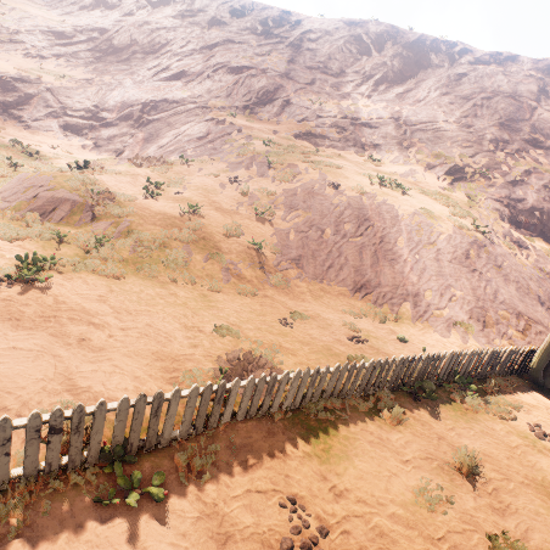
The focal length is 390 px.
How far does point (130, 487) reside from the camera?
14.8 ft

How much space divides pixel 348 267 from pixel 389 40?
3827cm

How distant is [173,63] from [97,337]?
39.3m

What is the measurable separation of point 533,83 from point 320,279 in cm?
3685

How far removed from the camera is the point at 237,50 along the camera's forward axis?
131 feet

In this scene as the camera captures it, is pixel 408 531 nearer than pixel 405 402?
Yes

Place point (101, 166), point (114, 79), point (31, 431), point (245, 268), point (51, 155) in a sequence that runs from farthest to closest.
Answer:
point (114, 79), point (51, 155), point (101, 166), point (245, 268), point (31, 431)

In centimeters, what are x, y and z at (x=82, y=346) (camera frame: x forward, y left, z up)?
(674, 350, -129)

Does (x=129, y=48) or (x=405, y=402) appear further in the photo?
(x=129, y=48)

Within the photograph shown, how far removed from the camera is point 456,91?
37.1 meters

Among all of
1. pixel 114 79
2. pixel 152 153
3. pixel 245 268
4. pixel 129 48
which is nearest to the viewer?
pixel 245 268

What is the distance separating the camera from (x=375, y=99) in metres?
37.1

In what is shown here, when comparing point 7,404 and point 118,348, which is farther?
point 118,348

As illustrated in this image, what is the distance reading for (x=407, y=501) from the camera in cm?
571

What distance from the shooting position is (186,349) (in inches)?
306

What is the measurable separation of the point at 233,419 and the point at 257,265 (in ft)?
25.2

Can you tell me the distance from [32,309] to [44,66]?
131 ft

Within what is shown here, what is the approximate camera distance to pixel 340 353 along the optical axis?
9.95m

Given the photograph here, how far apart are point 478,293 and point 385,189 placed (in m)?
7.28

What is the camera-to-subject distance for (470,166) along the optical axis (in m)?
27.3

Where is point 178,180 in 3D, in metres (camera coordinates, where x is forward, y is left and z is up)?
(18.09, 4.56, 4.36)

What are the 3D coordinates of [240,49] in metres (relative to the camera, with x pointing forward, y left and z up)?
(40.25, 3.66, 22.62)

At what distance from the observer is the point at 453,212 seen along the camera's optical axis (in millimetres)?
19657
